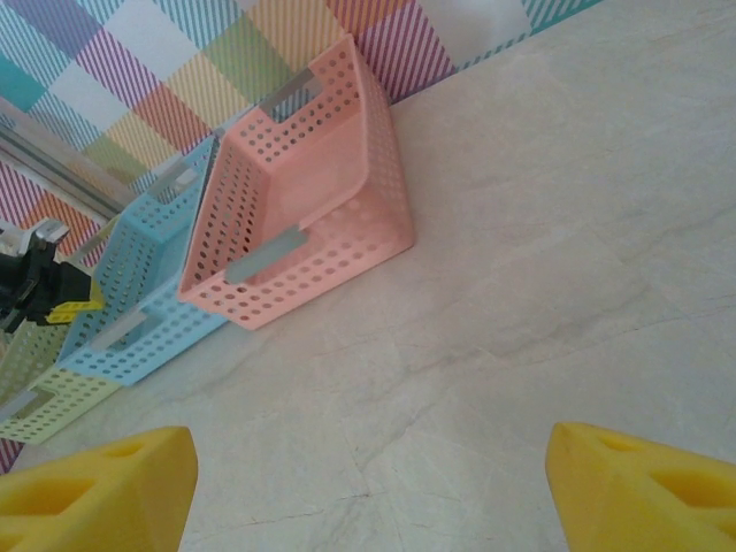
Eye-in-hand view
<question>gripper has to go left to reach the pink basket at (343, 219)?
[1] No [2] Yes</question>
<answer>2</answer>
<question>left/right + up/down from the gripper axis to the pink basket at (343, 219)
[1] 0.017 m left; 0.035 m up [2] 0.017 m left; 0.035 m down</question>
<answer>2</answer>
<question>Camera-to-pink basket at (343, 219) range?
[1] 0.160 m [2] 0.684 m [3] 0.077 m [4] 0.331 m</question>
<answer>4</answer>
